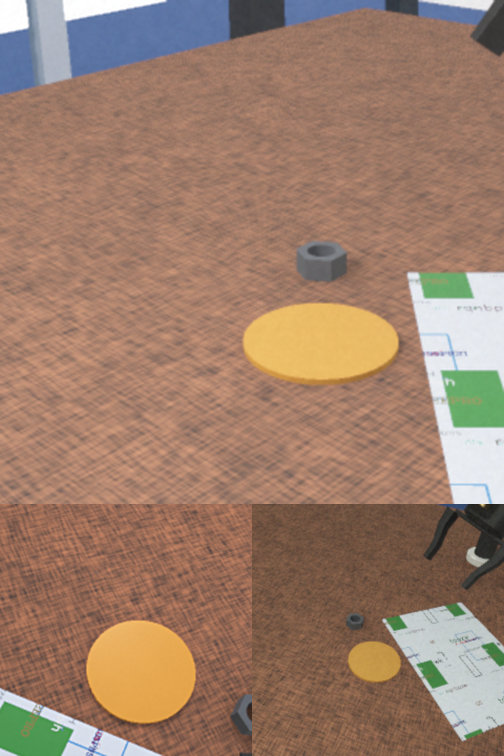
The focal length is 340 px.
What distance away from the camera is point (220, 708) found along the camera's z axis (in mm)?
298

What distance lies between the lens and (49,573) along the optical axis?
346 mm

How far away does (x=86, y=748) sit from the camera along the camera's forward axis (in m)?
0.270

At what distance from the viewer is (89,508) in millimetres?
391

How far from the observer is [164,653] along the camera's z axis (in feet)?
1.028

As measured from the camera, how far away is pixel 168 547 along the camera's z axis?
0.379 meters

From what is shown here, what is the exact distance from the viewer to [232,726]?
29.1cm
